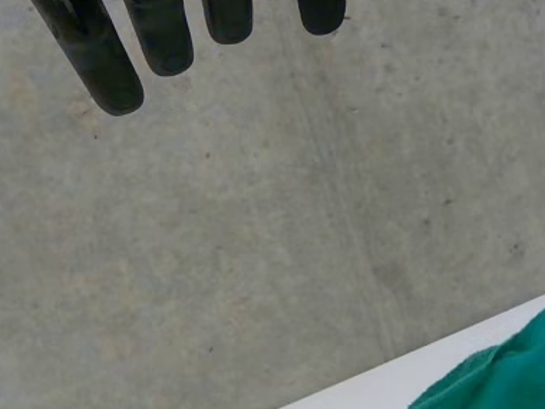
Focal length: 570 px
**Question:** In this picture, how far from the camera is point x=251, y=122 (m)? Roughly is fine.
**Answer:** 0.68 m

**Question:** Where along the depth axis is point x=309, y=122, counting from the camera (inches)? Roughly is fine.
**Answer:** 27 in

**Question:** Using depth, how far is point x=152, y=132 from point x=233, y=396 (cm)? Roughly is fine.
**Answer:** 33 cm

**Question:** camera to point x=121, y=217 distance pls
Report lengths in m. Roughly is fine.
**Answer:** 0.66 m

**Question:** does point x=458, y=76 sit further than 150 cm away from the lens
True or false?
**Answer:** False

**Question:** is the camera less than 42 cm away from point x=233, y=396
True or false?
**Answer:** False

